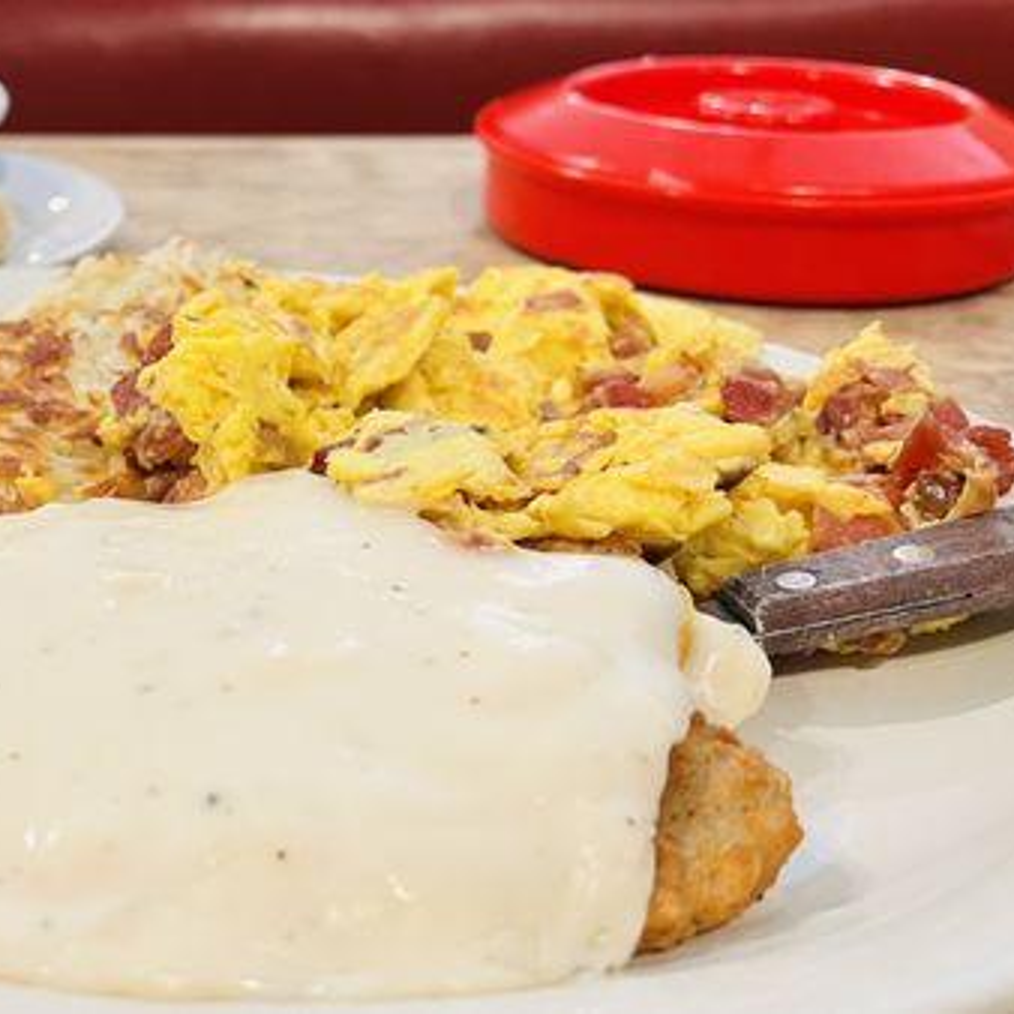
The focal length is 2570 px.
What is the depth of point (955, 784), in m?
0.495
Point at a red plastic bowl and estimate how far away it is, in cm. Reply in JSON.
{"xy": [769, 178], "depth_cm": 70.7}
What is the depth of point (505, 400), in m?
0.599
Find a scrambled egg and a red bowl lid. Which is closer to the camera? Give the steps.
Scrambled egg: pixel (526, 409), depth ≈ 59.7 cm
Red bowl lid: pixel (772, 136), depth ≈ 71.5 cm
Comparison: 59.7 < 71.5
Closer to the camera: scrambled egg
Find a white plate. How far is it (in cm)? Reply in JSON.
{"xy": [22, 181], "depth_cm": 80.5}
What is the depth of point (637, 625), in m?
0.482
